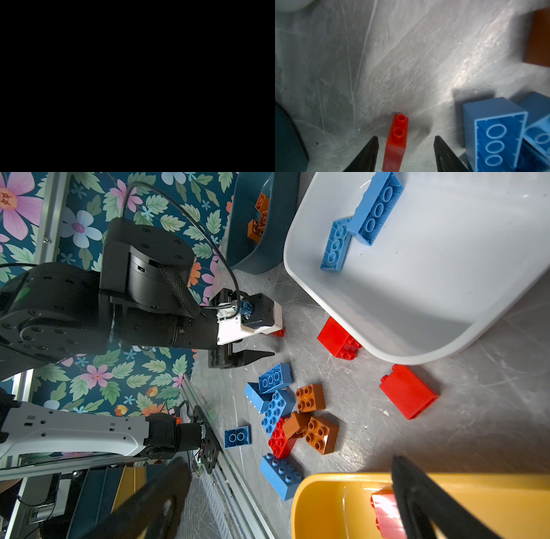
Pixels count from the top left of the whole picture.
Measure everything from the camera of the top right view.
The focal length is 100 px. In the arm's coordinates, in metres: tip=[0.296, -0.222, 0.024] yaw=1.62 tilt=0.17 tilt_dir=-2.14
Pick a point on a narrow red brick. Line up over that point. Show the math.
Narrow red brick: pixel (397, 134)
Where the gripper would land: (406, 142)
Error right in the image ≈ -0.008 m
Error up in the image ≈ 0.013 m
Image right, in the arm's axes = (cos(yaw), sin(yaw)) = (cos(1.62), sin(1.62)) = (-0.049, 0.999)
Image up, in the arm's axes = (-sin(yaw), cos(yaw)) = (-0.999, -0.049)
Move = error right × image right + error up × image up = -0.008 × (-0.049, 0.999) + 0.013 × (-0.999, -0.049) = (-0.013, -0.009) m
Goal = tip + move = (0.296, -0.222) + (-0.013, -0.009) = (0.283, -0.231) m
Distance to move = √((-0.013)² + (-0.009)²) = 0.016 m
Lined up before moving (within 0.02 m)? 0.016 < 0.02, so yes
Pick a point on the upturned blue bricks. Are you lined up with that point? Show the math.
Upturned blue bricks: pixel (495, 134)
Where the gripper would land: (406, 142)
Error right in the image ≈ 0.070 m
Error up in the image ≈ 0.022 m
Image right, in the arm's axes = (cos(yaw), sin(yaw)) = (cos(1.62), sin(1.62)) = (-0.049, 0.999)
Image up, in the arm's axes = (-sin(yaw), cos(yaw)) = (-0.999, -0.049)
Move = error right × image right + error up × image up = 0.070 × (-0.049, 0.999) + 0.022 × (-0.999, -0.049) = (-0.025, 0.069) m
Goal = tip + move = (0.296, -0.222) + (-0.025, 0.069) = (0.271, -0.153) m
Distance to move = √((-0.025)² + 0.069²) = 0.073 m
Lined up (within 0.02 m)? 0.073 ≥ 0.02, so no
